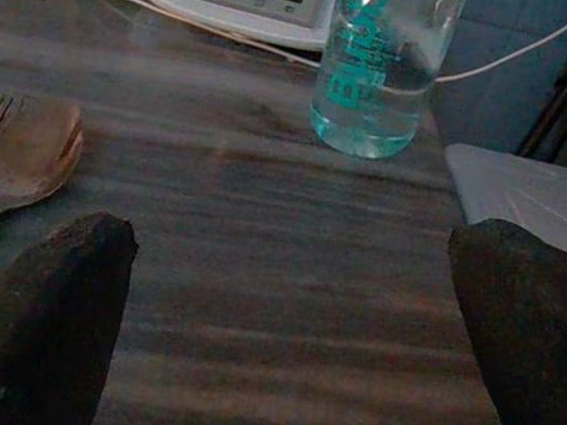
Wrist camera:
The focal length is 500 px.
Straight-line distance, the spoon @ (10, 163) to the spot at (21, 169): 7 mm.
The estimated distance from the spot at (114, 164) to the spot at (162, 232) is 52 mm.
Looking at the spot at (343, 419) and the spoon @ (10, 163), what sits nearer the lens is the spot at (343, 419).
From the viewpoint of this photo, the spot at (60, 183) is 197 mm away.
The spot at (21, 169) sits 197 mm from the camera.
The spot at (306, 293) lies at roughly 172 mm from the camera.
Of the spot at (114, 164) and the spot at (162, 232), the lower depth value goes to the spot at (162, 232).
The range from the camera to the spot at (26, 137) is 212 mm.
